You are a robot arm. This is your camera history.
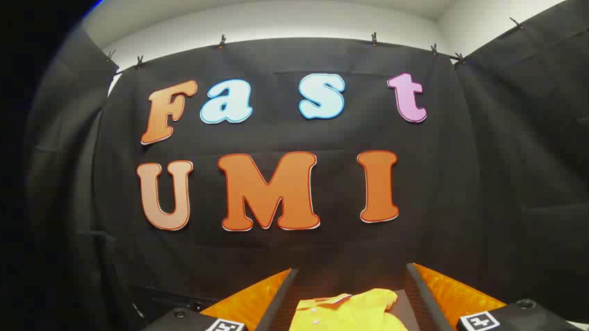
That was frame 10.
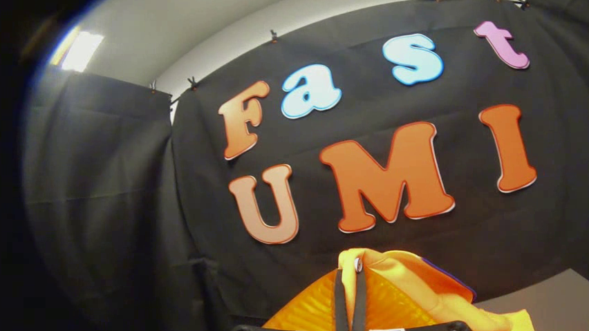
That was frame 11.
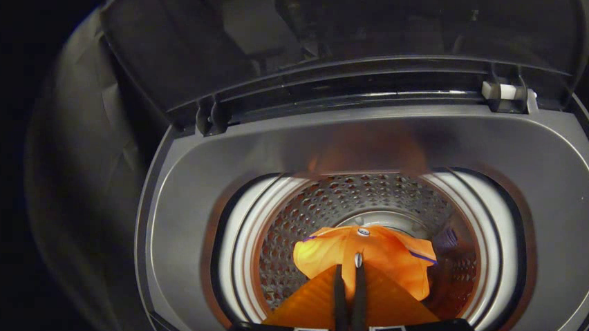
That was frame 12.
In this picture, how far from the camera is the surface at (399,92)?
111 mm

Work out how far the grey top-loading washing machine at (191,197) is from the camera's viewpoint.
169 mm

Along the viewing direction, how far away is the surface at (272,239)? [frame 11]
866 mm

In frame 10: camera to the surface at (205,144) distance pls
914 mm

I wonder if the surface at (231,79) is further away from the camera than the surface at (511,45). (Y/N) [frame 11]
Y

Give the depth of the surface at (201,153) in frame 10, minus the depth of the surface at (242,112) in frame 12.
750 mm

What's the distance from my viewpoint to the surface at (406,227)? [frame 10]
807 mm

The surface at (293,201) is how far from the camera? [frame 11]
830 mm

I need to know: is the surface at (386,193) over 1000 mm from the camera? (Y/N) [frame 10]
N

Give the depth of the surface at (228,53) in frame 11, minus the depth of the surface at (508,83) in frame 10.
727 mm

